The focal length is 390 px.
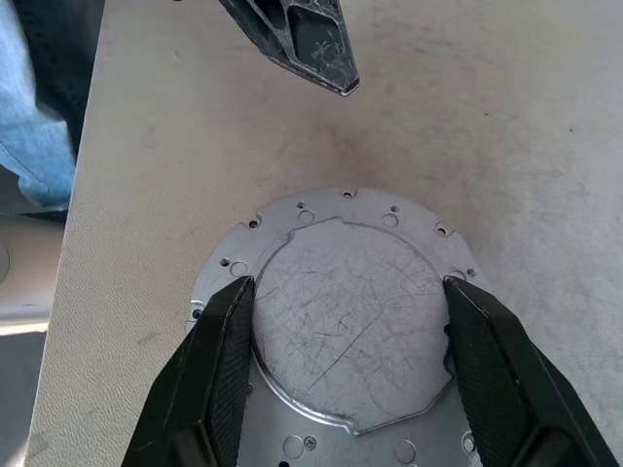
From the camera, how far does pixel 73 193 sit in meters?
0.156

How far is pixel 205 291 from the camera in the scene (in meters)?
0.105

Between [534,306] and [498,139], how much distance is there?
0.295 ft

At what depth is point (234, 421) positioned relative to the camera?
0.077m

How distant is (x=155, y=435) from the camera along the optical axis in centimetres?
6.0

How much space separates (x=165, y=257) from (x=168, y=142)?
0.058 metres

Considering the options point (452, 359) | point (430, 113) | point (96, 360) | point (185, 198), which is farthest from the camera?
point (430, 113)

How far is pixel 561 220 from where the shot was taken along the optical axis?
6.81 inches

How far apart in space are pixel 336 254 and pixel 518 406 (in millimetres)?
55

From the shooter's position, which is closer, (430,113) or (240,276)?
(240,276)

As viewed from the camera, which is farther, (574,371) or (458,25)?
(458,25)

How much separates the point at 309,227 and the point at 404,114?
11.6cm

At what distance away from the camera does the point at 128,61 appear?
197 millimetres

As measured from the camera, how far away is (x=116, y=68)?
0.194 m

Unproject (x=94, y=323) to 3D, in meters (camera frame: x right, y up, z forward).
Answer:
(-0.073, -0.031, 0.131)

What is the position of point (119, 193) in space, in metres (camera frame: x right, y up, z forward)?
(-0.078, 0.016, 0.159)

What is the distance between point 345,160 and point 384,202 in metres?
0.066

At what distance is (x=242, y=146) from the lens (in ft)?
0.581

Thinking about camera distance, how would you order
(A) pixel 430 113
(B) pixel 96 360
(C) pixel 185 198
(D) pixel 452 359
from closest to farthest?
(D) pixel 452 359, (B) pixel 96 360, (C) pixel 185 198, (A) pixel 430 113

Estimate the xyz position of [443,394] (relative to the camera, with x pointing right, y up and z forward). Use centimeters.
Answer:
(3.2, -3.8, 8.9)

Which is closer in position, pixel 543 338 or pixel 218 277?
pixel 218 277

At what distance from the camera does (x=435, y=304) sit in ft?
0.326

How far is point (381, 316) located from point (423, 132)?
0.415ft
